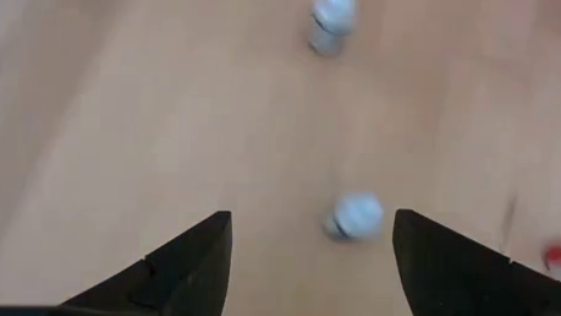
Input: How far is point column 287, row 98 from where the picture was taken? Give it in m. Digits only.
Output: 0.219
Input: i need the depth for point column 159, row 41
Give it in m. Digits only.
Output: 0.220
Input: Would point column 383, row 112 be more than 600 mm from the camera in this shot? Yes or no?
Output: no
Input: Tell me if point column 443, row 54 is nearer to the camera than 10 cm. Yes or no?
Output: no
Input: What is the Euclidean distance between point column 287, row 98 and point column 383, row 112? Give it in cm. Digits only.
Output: 5.4
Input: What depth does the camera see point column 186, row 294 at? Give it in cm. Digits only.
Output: 6.9
